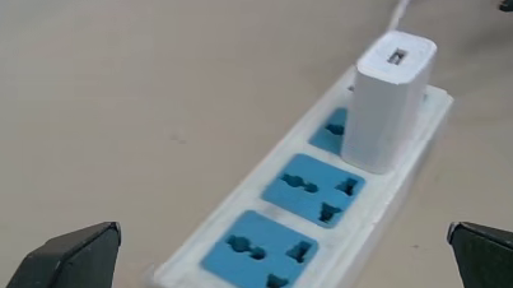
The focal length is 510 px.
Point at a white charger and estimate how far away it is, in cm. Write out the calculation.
Pixel: (391, 101)
Edges: (362, 168), (405, 33)
Size in the image = sqrt((405 - 362)^2 + (168 - 33)^2) = 142 px
Physical size ≈ 5.7 cm
Distance from the camera = focal length * physical size / size in the image = 510 * 5.7 / 142 = 20.5 cm
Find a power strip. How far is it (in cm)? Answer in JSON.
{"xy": [307, 246], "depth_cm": 19.0}
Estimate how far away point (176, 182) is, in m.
0.259
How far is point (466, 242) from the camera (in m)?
0.098
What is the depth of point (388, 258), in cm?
23.2
